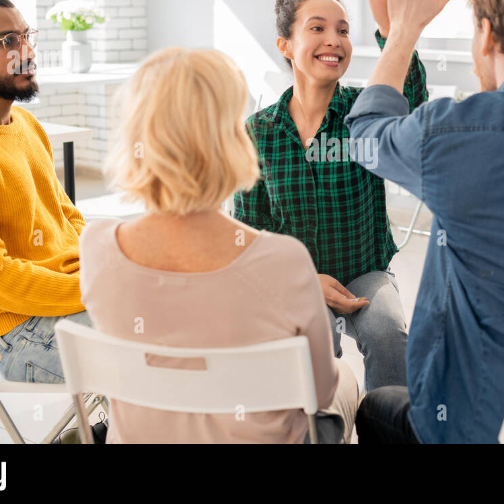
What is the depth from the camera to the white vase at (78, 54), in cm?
635.5
